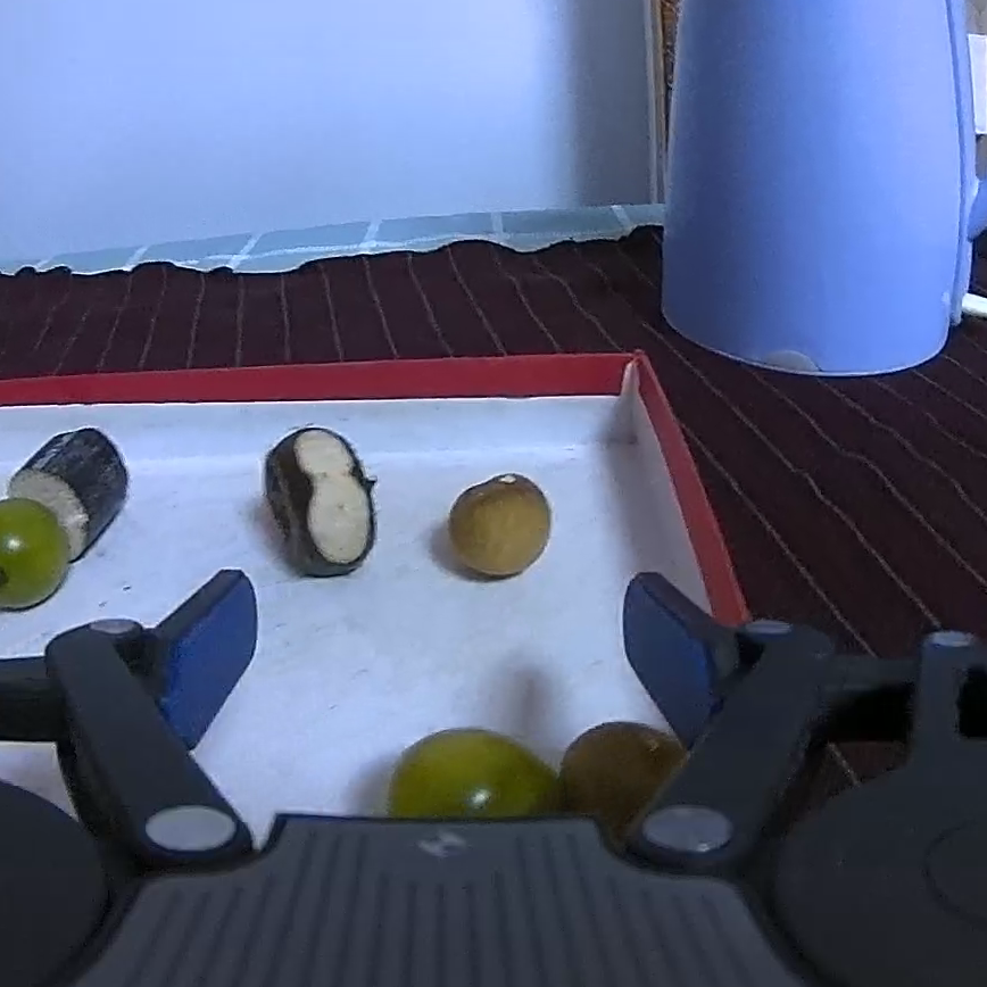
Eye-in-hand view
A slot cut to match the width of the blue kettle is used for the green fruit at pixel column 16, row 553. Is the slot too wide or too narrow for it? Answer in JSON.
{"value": "too wide"}
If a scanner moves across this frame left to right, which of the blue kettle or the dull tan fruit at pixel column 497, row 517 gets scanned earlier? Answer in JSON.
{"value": "the dull tan fruit"}
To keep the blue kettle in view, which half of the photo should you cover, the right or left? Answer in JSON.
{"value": "left"}
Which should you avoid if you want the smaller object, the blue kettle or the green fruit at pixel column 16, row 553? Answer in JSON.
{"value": "the blue kettle"}
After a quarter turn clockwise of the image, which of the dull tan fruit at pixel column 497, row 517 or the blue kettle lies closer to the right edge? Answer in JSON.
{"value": "the blue kettle"}
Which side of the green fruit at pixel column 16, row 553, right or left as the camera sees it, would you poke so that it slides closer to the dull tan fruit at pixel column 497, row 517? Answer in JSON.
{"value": "left"}
